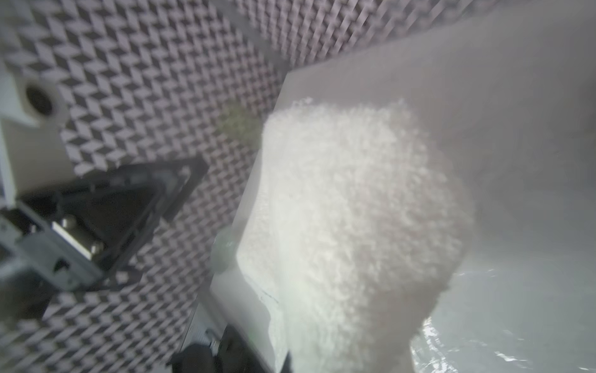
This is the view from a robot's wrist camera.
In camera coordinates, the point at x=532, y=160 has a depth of 0.25 metres.
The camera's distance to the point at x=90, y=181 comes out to 0.15 metres.
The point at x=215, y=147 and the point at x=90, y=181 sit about 0.52 metres from each other.
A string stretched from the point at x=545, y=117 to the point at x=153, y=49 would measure 0.72 metres.
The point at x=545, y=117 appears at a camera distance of 0.25 metres.
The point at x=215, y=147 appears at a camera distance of 0.65 metres.
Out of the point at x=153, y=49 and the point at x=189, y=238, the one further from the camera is the point at x=189, y=238.
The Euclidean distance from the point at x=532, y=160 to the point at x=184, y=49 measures 0.70 metres.
